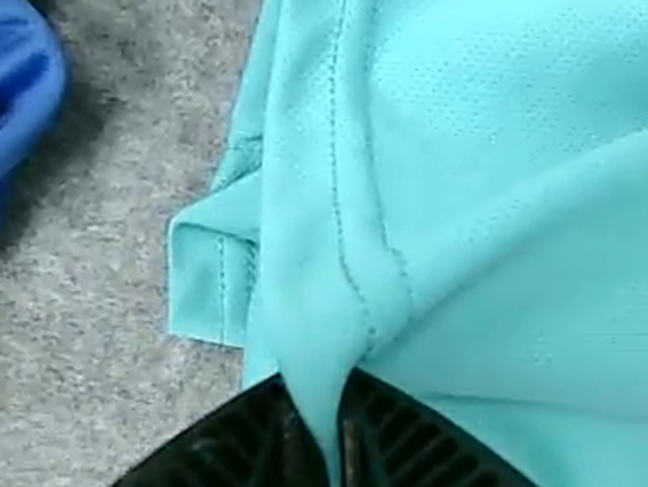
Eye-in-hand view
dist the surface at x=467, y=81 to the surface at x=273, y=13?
4.3 cm.

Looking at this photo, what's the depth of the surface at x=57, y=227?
20.1 cm.

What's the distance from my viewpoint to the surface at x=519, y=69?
16.4 cm.

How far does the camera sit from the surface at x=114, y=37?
18.7 cm.

